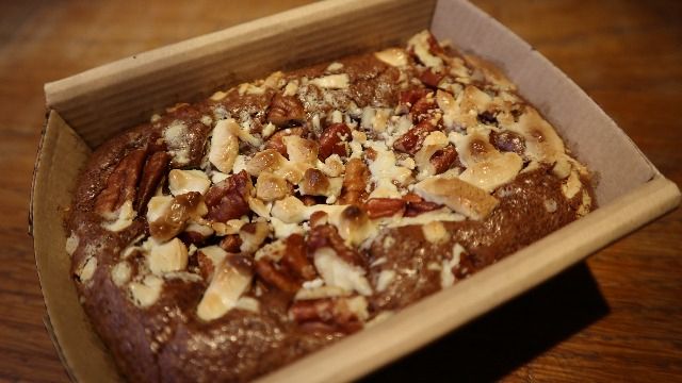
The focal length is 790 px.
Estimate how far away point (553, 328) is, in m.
0.23
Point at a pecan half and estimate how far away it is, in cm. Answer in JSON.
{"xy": [326, 315], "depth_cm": 19.5}
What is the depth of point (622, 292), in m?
0.24
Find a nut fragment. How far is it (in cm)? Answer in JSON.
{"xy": [457, 196], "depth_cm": 21.2}
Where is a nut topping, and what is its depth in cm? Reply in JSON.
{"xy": [120, 183], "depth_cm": 22.2}
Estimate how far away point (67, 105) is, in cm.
23.1
